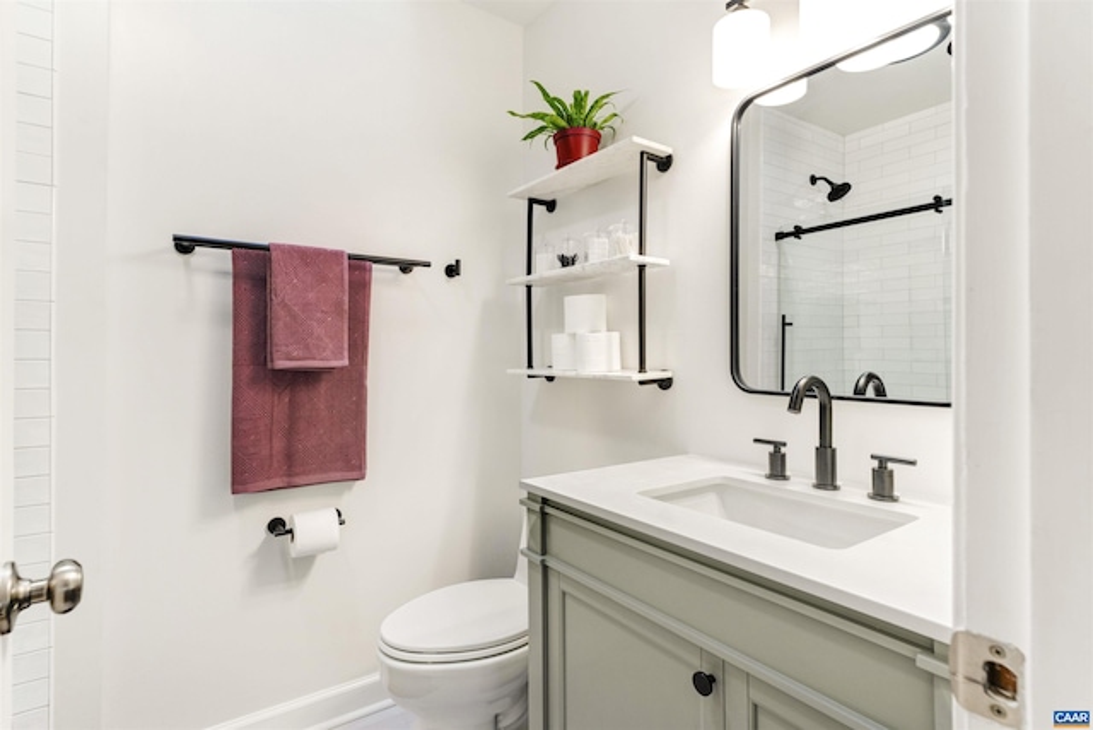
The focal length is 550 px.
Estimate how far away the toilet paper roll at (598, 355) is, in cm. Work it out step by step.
Endpoints: (575, 352), (620, 352)
Actual size ~ 13.5 cm
Size in the image = 620 - 575 = 45 px
Depth = focal length * actual size / size in the image = 550 * 13.5 / 45 = 165.0 cm
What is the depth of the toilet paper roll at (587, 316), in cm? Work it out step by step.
Endpoints: (563, 313), (607, 313)
Actual size ~ 13.2 cm
Size in the image = 607 - 563 = 44 px
Depth = focal length * actual size / size in the image = 550 * 13.2 / 44 = 165.0 cm
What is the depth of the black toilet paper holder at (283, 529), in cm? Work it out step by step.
Endpoints: (266, 528), (344, 518)
Actual size ~ 24.2 cm
Size in the image = sqrt((344 - 266)**2 + (528 - 518)**2) = 79 px
Depth = focal length * actual size / size in the image = 550 * 24.2 / 79 = 168.5 cm
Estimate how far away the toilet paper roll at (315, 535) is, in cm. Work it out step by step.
Endpoints: (290, 526), (342, 526)
Actual size ~ 15.9 cm
Size in the image = 342 - 290 = 52 px
Depth = focal length * actual size / size in the image = 550 * 15.9 / 52 = 168.2 cm
